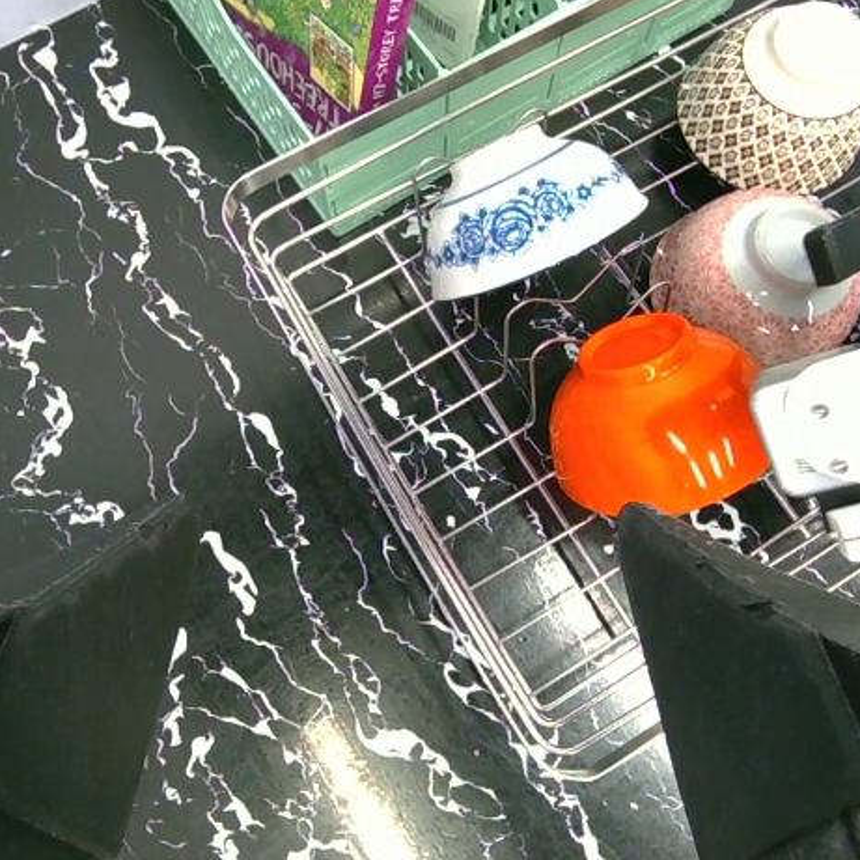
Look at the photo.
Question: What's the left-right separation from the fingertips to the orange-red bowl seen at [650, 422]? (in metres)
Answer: For the orange-red bowl seen at [650, 422]: 0.101 metres right.

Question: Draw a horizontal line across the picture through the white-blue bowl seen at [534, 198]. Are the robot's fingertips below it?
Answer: Yes.

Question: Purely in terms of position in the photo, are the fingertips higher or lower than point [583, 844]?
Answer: In the photo, the fingertips appear higher than point [583, 844].

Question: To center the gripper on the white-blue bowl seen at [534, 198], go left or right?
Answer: Right for the white-blue bowl seen at [534, 198].

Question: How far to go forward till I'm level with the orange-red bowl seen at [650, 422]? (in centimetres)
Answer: The orange-red bowl seen at [650, 422]: 12.2 centimetres.

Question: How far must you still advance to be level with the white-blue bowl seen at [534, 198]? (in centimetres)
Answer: Something like 20.9 centimetres.

